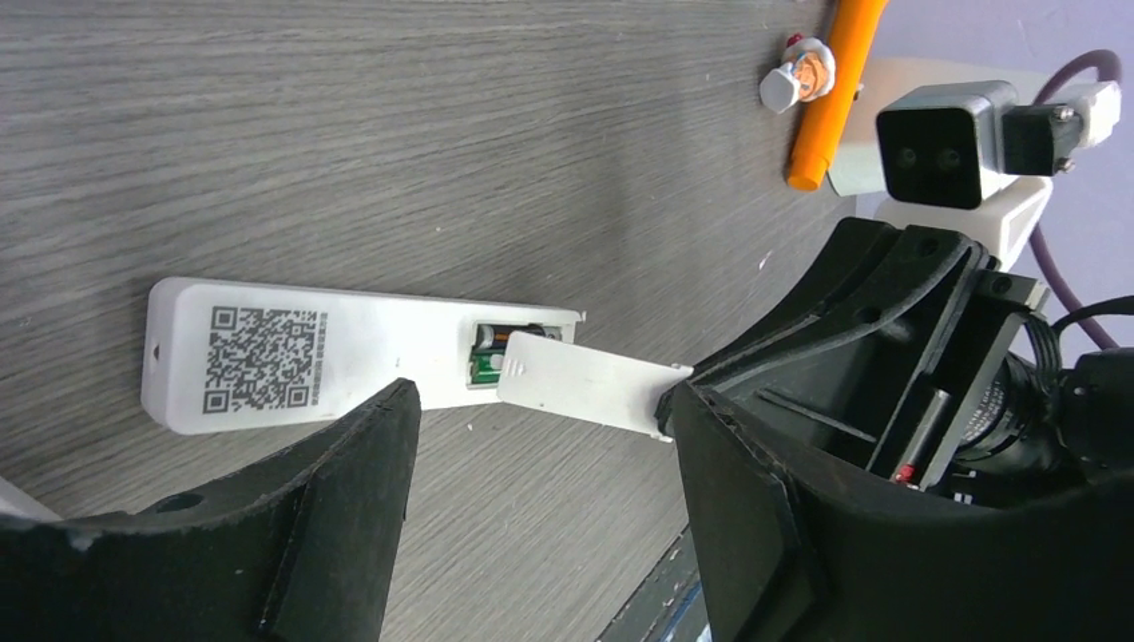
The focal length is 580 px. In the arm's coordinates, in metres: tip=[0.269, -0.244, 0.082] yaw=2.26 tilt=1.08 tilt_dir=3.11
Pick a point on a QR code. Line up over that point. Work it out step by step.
QR code: pixel (265, 341)
Where the gripper would land: (427, 365)
Offset right in the picture ~ -0.049 m
Offset up in the picture ~ 0.014 m
Picture right, in the arm's axes = (cos(yaw), sin(yaw)) = (cos(2.26), sin(2.26)) = (-0.636, 0.772)
Picture up, in the arm's axes = (-sin(yaw), cos(yaw)) = (-0.772, -0.636)
Move = offset right * picture right + offset up * picture up = -0.049 * (-0.636, 0.772) + 0.014 * (-0.772, -0.636) = (0.020, -0.047) m
New position = tip + move = (0.269, -0.244) + (0.020, -0.047) = (0.289, -0.291) m
Distance to move = sqrt(0.020**2 + (-0.047)**2) = 0.051 m
Lined up before the move (within 0.02 m)? 0.051 >= 0.02, so no
